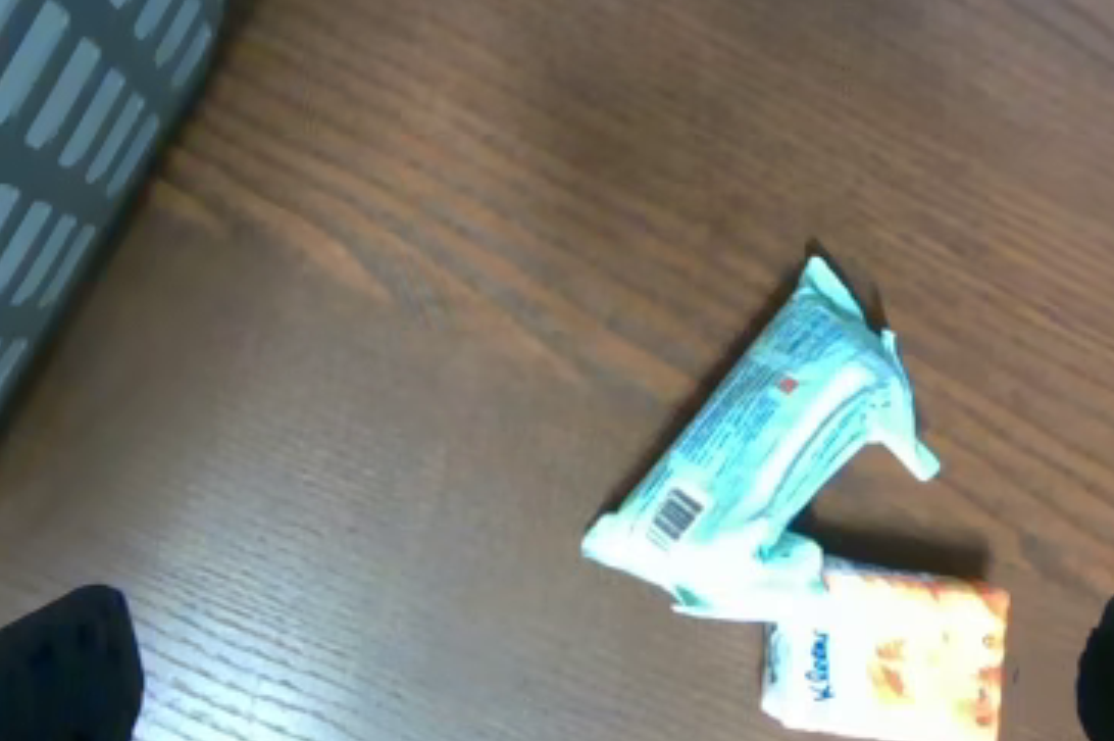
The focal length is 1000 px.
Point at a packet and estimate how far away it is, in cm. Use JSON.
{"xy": [812, 399], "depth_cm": 31.5}
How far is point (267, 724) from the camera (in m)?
0.319
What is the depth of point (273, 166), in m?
0.339
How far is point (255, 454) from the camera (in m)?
0.328
